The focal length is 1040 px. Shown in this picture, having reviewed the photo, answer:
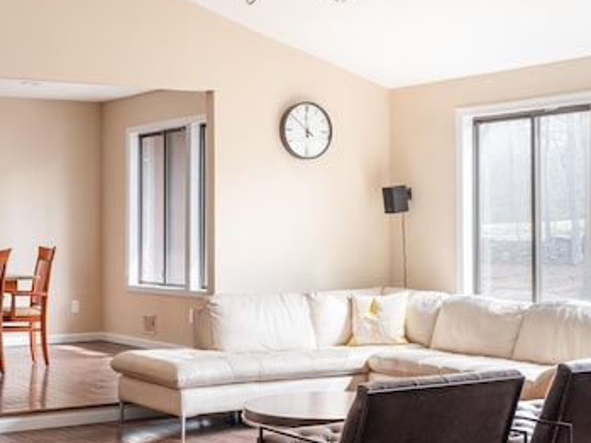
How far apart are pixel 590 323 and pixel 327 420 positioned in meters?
2.20

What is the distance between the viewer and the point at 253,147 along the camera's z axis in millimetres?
8043

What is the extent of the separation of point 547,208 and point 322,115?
6.47 ft

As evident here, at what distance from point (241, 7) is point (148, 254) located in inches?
136

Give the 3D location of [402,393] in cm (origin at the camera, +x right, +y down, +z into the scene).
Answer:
(40, 64, 390)

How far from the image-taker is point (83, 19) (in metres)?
7.26

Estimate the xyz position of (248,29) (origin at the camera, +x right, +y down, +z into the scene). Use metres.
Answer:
(-0.36, -1.48, 8.02)

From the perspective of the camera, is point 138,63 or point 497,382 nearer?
point 497,382

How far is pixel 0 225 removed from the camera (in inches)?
417

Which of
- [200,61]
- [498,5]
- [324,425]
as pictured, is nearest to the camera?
[324,425]

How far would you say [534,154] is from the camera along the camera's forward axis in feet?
24.6

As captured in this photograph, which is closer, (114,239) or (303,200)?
(303,200)

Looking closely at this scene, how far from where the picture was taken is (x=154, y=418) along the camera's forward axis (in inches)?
286

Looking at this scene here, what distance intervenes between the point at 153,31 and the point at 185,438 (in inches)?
116

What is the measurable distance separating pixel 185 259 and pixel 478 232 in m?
2.96

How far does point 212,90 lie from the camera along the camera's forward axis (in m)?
7.88

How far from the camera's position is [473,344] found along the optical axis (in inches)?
281

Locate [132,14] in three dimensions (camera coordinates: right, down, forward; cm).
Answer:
(-116, -149, 747)

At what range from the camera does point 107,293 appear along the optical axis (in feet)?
35.9

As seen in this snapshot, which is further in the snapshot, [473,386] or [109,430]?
[109,430]

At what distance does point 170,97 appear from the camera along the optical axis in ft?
31.7

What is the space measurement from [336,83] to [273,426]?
397 cm

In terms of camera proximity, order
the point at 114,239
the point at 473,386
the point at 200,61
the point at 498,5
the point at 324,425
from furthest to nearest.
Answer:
the point at 114,239, the point at 200,61, the point at 498,5, the point at 324,425, the point at 473,386
